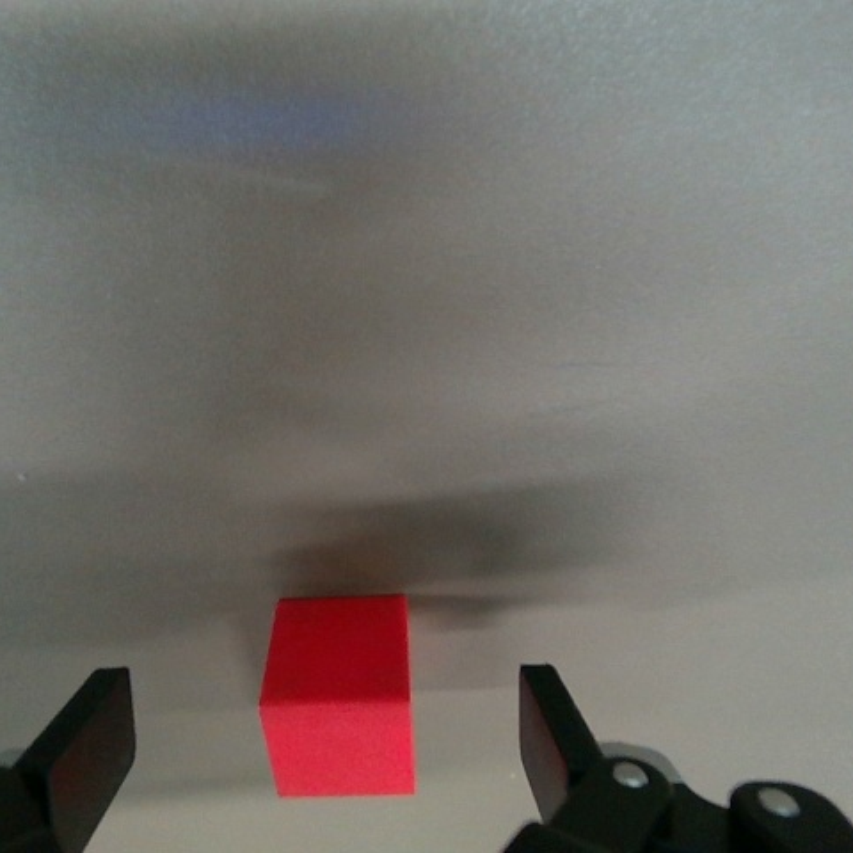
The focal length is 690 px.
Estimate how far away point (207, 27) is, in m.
0.12
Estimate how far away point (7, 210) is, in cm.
13.4
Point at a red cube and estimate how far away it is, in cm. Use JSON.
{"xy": [338, 667], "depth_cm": 16.6}
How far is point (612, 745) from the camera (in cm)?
20.7
